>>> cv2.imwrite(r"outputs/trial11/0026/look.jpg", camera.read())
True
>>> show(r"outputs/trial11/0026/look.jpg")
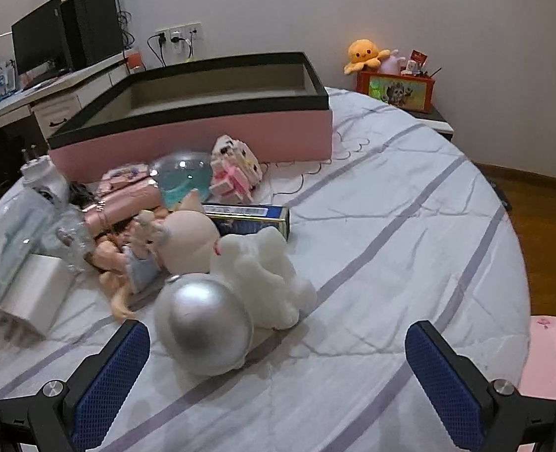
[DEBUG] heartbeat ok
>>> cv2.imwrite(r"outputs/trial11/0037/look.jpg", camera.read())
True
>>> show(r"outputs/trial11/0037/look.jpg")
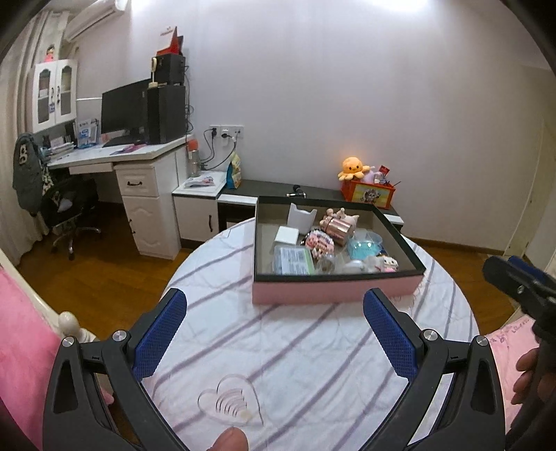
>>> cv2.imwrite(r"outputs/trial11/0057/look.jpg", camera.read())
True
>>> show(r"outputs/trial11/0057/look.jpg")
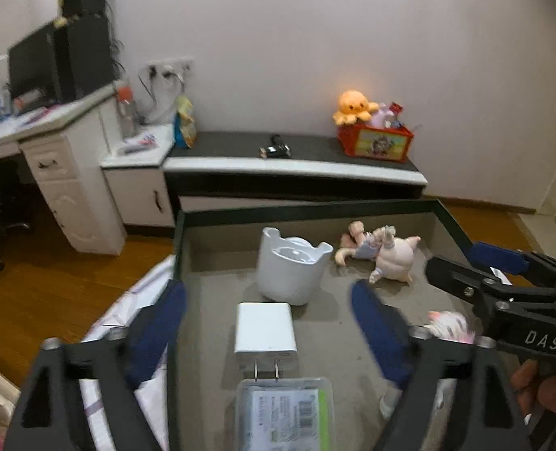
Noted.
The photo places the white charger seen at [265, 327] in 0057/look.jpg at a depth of 0.17 meters.
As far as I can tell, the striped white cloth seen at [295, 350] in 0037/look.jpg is 0.23 meters from the camera.
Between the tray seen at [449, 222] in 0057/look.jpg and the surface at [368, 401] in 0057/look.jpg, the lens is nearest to the surface at [368, 401] in 0057/look.jpg.
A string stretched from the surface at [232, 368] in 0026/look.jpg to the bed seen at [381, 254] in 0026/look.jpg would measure 0.11 meters.
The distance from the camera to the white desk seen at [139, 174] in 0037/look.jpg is 0.97 meters.
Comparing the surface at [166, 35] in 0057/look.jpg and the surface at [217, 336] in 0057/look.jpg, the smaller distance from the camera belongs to the surface at [217, 336] in 0057/look.jpg.
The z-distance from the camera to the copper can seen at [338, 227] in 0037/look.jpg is 0.40 meters.
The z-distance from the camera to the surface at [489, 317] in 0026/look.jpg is 0.13 meters.
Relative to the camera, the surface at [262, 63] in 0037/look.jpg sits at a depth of 1.08 meters.
